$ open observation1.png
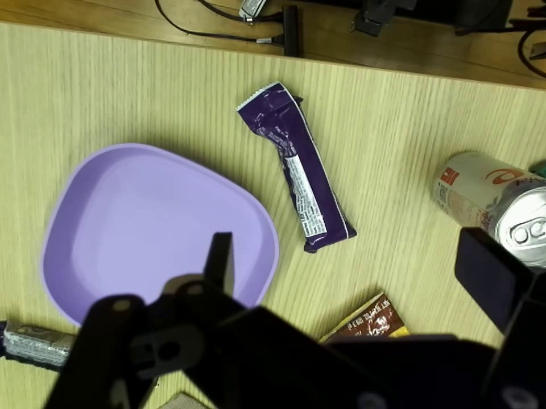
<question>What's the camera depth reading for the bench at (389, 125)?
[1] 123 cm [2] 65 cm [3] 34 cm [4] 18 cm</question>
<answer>[3]</answer>
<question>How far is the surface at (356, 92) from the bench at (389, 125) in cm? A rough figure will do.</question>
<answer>4 cm</answer>
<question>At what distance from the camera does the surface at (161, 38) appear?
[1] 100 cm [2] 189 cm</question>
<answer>[1]</answer>
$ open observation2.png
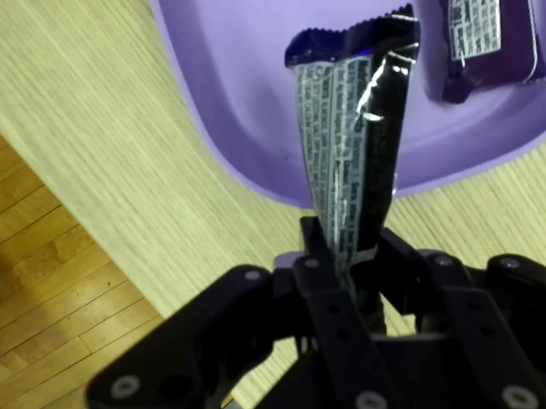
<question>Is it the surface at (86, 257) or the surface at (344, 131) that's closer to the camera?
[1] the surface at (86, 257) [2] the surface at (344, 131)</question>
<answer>[2]</answer>
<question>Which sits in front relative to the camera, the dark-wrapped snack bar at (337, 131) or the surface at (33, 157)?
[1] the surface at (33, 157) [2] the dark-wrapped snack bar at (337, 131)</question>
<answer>[2]</answer>
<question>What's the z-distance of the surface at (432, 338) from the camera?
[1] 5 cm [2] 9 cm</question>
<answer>[2]</answer>
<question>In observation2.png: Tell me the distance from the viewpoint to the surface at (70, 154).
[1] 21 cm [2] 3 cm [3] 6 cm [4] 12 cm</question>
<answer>[1]</answer>
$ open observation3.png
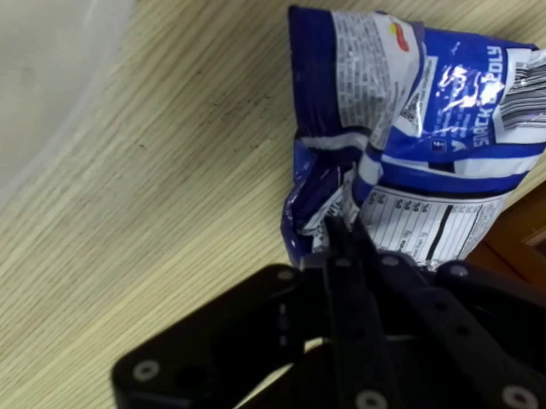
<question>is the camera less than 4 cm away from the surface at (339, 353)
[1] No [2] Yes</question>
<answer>[1]</answer>
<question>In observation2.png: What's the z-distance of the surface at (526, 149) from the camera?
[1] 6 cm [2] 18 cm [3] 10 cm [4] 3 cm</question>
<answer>[2]</answer>
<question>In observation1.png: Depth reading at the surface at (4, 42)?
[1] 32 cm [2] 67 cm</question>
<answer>[1]</answer>
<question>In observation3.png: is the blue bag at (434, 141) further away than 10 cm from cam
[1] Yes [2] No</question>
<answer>[1]</answer>
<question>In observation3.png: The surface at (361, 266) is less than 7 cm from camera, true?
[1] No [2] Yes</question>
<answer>[1]</answer>
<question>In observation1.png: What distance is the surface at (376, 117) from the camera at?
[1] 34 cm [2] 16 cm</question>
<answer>[1]</answer>
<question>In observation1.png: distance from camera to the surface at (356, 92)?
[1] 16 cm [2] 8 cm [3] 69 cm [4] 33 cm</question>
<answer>[4]</answer>
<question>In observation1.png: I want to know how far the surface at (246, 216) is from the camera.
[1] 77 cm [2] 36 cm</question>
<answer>[2]</answer>
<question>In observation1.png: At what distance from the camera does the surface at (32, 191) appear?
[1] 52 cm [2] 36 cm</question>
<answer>[2]</answer>
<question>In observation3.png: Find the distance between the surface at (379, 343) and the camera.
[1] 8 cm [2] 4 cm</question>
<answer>[1]</answer>
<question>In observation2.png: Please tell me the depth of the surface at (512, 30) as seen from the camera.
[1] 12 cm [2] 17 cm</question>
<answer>[2]</answer>
